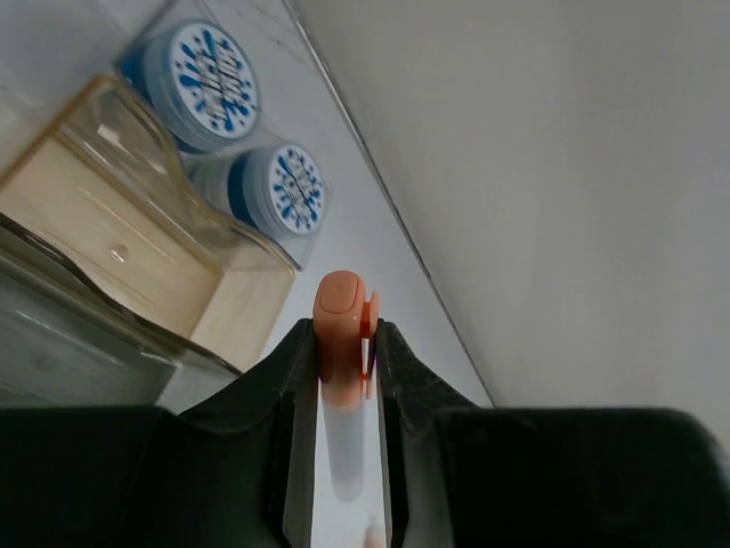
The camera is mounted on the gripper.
Relative to the camera, the point at x=53, y=23 sits at a depth of 0.234 m.
In the real scene, the point at x=699, y=57 and the point at x=285, y=485 are separated by 0.413 m, point to point.
The range from the camera to the point at x=699, y=57 is 0.330 m.
